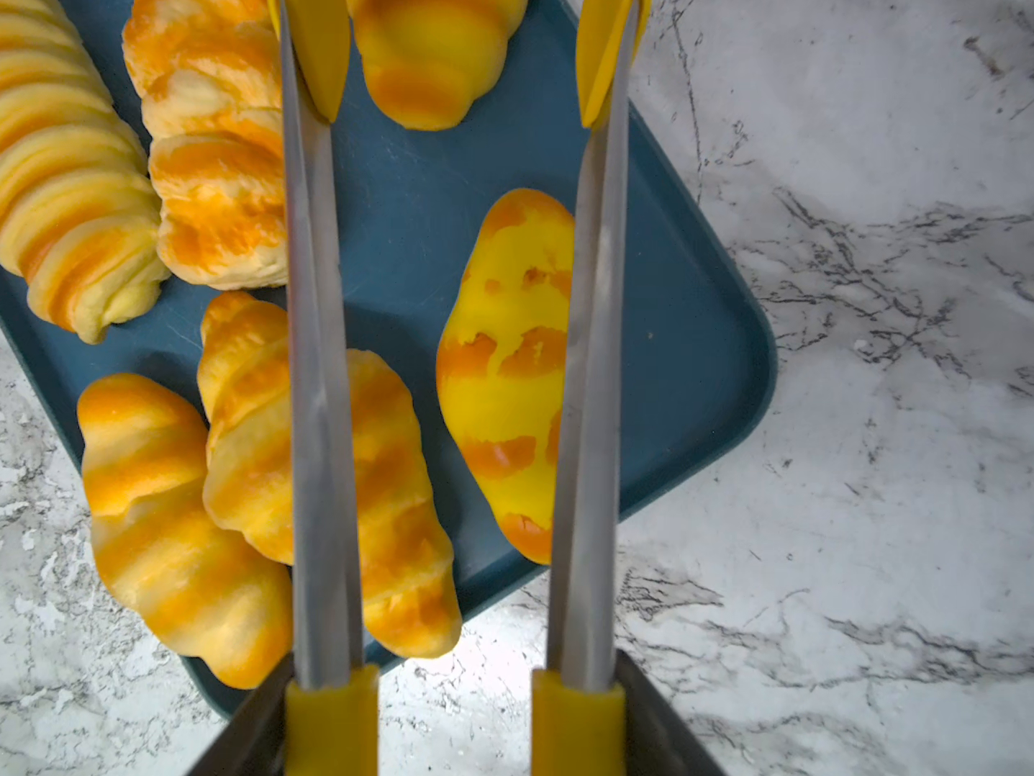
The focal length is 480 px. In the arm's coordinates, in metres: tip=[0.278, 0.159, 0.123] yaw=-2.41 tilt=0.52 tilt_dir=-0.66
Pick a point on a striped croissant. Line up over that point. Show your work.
Striped croissant: pixel (413, 618)
Where the gripper would land: (484, 547)
Offset right in the image ~ -0.024 m
Offset up in the image ~ -0.018 m
Image right, in the arm's axes = (cos(yaw), sin(yaw)) = (cos(-2.41), sin(-2.41)) = (-0.744, -0.668)
Image up, in the arm's axes = (-sin(yaw), cos(yaw)) = (0.668, -0.744)
Move = offset right * image right + offset up * image up = -0.024 * (-0.744, -0.668) + (-0.018) * (0.668, -0.744) = (0.006, 0.029) m
Goal = tip + move = (0.278, 0.159) + (0.006, 0.029) = (0.284, 0.188) m
Length of the move = sqrt(0.006**2 + 0.029**2) = 0.030 m
Lined up already (within 0.02 m)? 0.030 >= 0.02, so no
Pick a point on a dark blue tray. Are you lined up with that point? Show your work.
Dark blue tray: pixel (418, 186)
Where the gripper would land: (484, 547)
Offset right in the image ~ -0.029 m
Offset up in the image ~ 0.143 m
Image right, in the arm's axes = (cos(yaw), sin(yaw)) = (cos(-2.41), sin(-2.41)) = (-0.744, -0.668)
Image up, in the arm's axes = (-sin(yaw), cos(yaw)) = (0.668, -0.744)
Move = offset right * image right + offset up * image up = -0.029 * (-0.744, -0.668) + 0.143 * (0.668, -0.744) = (0.117, -0.087) m
Goal = tip + move = (0.278, 0.159) + (0.117, -0.087) = (0.395, 0.072) m
Length of the move = sqrt(0.117**2 + (-0.087)**2) = 0.146 m
Lined up (within 0.02 m)? 0.146 >= 0.02, so no
